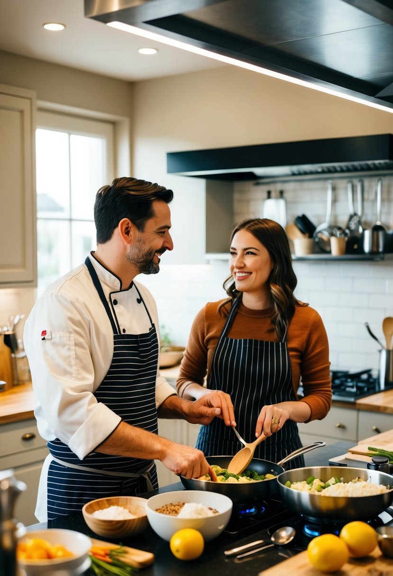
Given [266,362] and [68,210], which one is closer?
[266,362]

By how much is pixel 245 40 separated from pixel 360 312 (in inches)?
109

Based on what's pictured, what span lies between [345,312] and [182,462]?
2607 millimetres

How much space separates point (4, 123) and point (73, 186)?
1022mm

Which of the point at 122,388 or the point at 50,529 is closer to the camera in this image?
the point at 50,529

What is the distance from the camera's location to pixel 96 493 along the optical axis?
2064 millimetres

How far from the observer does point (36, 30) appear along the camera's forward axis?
360 cm

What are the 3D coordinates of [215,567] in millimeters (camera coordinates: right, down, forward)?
(42, 625, 1524)

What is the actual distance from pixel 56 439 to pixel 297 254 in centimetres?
240

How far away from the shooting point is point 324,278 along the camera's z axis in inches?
168

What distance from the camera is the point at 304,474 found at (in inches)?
73.9

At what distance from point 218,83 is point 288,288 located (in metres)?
2.24

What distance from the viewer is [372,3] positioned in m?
1.31

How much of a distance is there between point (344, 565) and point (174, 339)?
3.50 meters

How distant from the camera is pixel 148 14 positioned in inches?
53.0

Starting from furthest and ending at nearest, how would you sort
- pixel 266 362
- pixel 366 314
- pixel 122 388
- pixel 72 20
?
pixel 366 314 → pixel 72 20 → pixel 266 362 → pixel 122 388

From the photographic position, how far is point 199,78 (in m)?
4.53

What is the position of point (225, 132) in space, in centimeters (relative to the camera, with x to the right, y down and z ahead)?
(19, -101, 441)

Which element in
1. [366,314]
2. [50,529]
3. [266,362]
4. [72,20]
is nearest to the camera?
[50,529]

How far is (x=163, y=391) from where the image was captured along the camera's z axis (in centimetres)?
237

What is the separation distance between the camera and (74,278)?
2105 millimetres

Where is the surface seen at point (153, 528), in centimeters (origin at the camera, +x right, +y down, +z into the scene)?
(-10, 57, 162)

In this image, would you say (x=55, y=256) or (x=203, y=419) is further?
(x=55, y=256)
